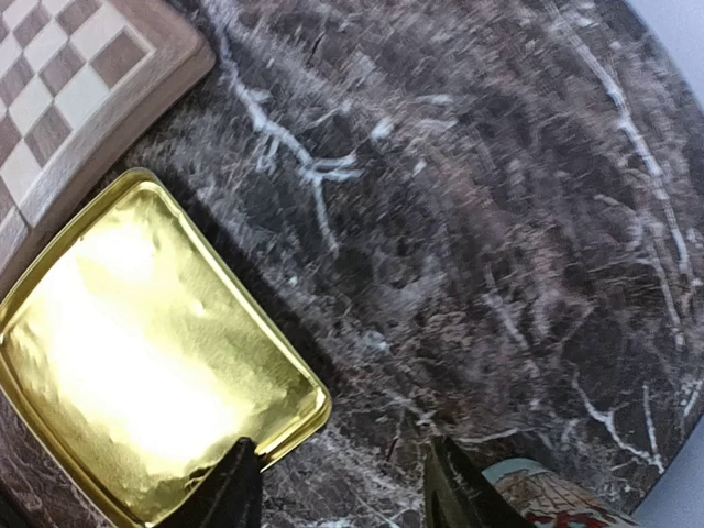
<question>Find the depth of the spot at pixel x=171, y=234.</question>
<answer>Estimated at 19.4 centimetres.</answer>
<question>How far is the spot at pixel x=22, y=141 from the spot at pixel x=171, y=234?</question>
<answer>Somewhere around 11.6 centimetres.</answer>
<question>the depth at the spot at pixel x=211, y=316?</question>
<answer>It's roughly 19.5 centimetres from the lens.</answer>
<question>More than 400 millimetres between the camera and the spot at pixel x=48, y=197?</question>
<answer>No</answer>
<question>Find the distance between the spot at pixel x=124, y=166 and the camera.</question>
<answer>19.4 centimetres or so.</answer>
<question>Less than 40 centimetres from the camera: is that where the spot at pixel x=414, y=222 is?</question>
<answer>Yes</answer>
